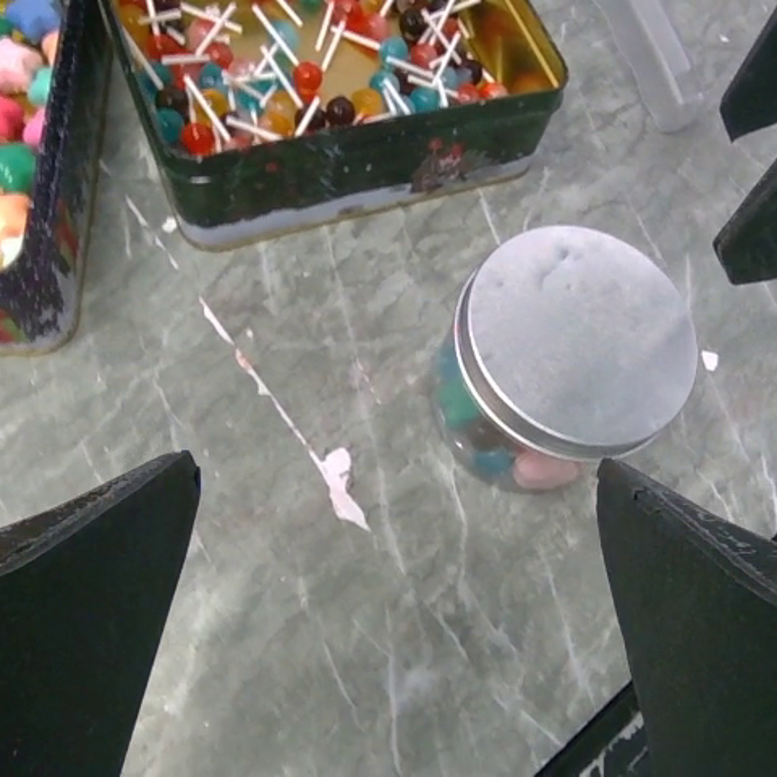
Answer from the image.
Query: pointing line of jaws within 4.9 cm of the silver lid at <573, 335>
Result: no
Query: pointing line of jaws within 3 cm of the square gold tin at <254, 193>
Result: no
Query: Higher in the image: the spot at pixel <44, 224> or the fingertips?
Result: the spot at pixel <44, 224>
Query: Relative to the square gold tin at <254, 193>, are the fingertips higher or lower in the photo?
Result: lower
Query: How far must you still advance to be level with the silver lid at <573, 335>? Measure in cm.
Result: 8 cm
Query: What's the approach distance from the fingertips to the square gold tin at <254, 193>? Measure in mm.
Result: 149 mm
